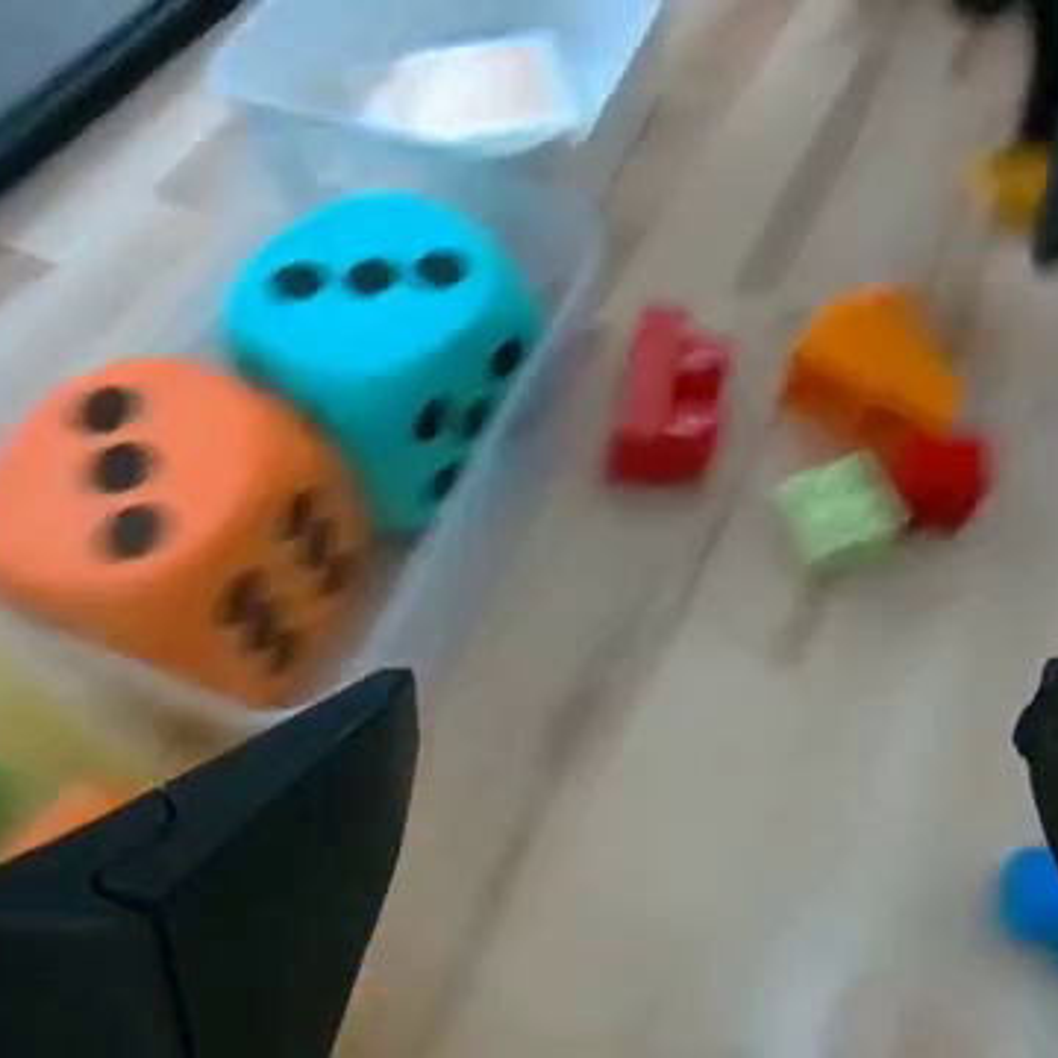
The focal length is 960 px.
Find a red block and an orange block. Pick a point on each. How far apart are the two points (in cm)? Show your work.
Red block: pixel (665, 430), depth ≈ 33.3 cm
Orange block: pixel (874, 386), depth ≈ 34.1 cm
Difference in the image plane ≈ 7.7 cm
Depth difference = 34.1 - 33.3 = 0.8 cm
Straight-line distance = √(difference in the image plane² + depth difference²) = √(7.7² + 0.8²) = 7.7 cm
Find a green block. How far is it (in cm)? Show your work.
Pixel: (841, 509)
Edge pixels: (790, 535), (893, 491)
Span in pixels = √((893 - 790)² + (535 - 491)²) = 112 px
Real span ≈ 4.0 cm
Depth = focal length × real span / span in pixels = 960 × 4.0 / 112 = 34.3 cm
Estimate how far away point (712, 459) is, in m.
0.35
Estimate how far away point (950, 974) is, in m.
0.27
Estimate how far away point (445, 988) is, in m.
0.27
